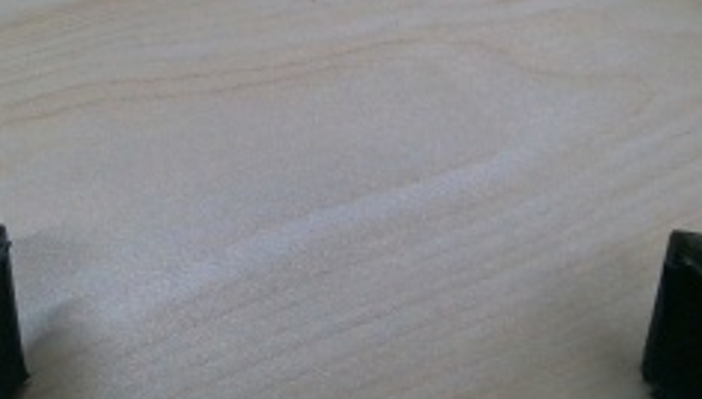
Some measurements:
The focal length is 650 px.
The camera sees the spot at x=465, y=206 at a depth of 0.122 metres.
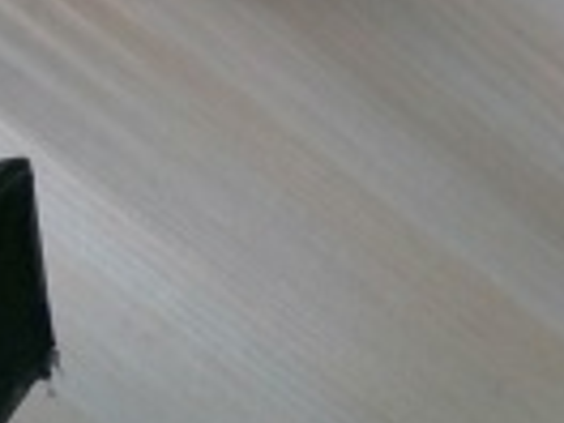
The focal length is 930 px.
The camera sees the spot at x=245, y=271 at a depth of 0.223 metres.
